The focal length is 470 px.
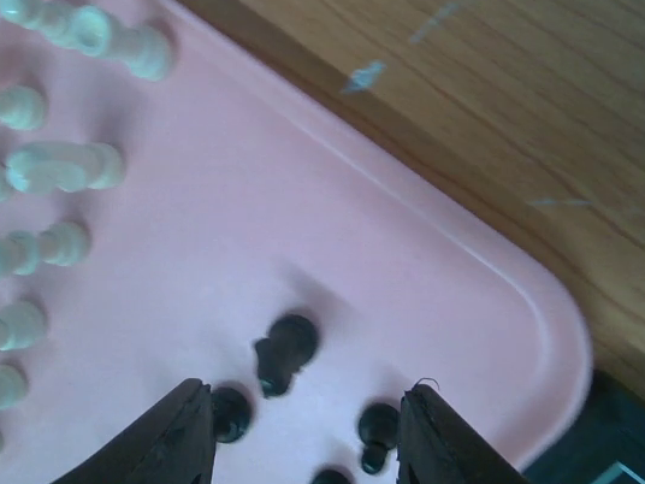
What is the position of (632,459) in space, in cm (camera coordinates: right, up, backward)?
(8.1, -5.7, -12.5)

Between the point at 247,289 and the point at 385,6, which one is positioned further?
the point at 247,289

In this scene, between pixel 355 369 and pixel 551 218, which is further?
pixel 355 369

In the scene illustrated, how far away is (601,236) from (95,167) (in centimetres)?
15.5

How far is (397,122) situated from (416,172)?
0.053 ft

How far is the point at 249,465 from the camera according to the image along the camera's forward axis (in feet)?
0.564

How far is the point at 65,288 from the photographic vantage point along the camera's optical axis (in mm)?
181

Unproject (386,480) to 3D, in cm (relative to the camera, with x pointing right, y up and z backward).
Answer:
(2.2, -8.0, -15.8)

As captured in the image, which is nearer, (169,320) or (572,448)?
(572,448)

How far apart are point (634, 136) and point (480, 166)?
0.128 ft

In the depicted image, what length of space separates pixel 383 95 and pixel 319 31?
0.028 meters

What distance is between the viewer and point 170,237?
165 millimetres

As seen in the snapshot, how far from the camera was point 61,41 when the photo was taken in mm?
155

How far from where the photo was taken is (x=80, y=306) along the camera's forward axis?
0.180 meters

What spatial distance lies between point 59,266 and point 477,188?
15.5 cm

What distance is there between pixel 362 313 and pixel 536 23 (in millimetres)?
96

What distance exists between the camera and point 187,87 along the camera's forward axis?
0.154 m

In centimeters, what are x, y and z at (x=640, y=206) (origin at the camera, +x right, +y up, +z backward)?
(8.6, 1.0, -12.9)

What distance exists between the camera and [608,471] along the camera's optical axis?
127 millimetres

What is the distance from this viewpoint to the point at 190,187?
16.0cm

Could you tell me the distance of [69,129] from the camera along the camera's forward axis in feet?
0.552
